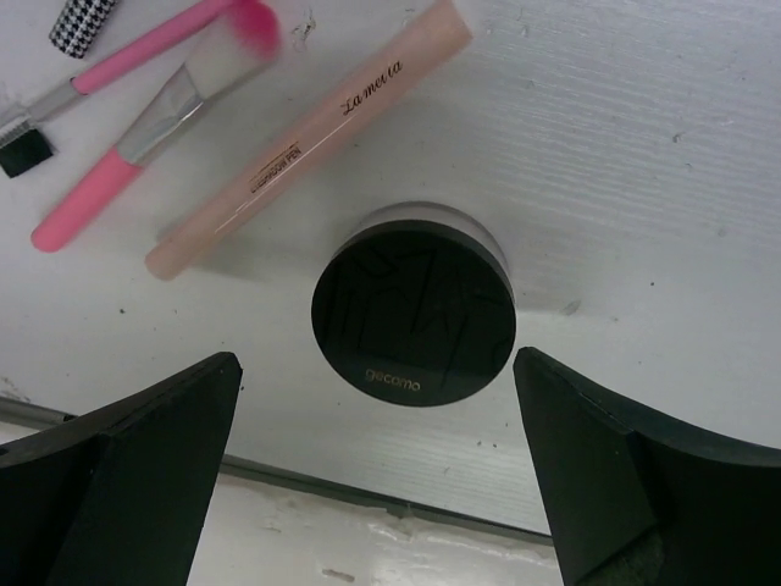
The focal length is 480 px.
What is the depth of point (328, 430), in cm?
20.9
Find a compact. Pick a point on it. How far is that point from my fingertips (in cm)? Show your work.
Where the fingertips would meet: pixel (375, 359), depth ≈ 14.9 cm
Compact: pixel (413, 308), depth ≈ 14.3 cm
Forward = object depth - fingertip depth = 14.3 - 14.9 = -0.6 cm
Right of the fingertips ≈ 1.1 cm
Down from the fingertips ≈ -1.6 cm
Distance = sqrt(forward^2 + right^2 + down^2) = sqrt((-0.6)^2 + 1.1^2 + (-1.6)^2) = 2.0 cm
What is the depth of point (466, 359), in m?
0.149
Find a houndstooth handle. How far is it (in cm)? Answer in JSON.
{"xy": [79, 23], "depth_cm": 13.9}
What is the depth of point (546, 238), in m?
0.154
